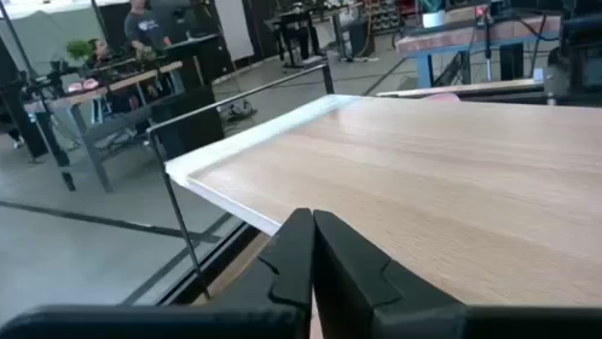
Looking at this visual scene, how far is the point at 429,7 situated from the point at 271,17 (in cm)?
389.2

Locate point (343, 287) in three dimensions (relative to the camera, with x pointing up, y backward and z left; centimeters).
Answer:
(-2.1, -7.2, -0.8)

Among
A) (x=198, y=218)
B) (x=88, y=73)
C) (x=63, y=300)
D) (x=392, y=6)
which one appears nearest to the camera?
(x=63, y=300)

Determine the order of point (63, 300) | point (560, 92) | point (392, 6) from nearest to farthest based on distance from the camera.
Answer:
point (560, 92) → point (63, 300) → point (392, 6)

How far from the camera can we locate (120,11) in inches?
157.91

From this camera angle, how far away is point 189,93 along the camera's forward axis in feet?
11.294

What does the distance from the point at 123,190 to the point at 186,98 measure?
96.6cm

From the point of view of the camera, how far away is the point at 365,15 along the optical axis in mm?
5179

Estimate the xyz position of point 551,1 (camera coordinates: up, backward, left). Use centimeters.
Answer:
(24.4, -57.8, -36.5)

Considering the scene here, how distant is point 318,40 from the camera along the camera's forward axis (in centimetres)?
549.0

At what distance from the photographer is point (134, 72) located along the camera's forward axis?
10.999 feet

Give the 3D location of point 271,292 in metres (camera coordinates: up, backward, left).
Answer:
(-0.019, -0.061, 0.005)

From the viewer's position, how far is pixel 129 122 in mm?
3363

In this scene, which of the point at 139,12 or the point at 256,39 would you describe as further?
the point at 256,39

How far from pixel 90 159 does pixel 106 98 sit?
551 mm

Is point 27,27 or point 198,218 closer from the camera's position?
point 198,218

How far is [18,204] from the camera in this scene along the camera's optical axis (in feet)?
10.521

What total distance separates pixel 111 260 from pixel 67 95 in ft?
4.966

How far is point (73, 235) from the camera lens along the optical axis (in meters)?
2.499

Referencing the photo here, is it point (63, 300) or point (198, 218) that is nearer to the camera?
point (63, 300)

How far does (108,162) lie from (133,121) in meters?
0.608

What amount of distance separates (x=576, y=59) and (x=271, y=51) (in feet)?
16.902

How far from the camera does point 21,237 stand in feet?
8.550
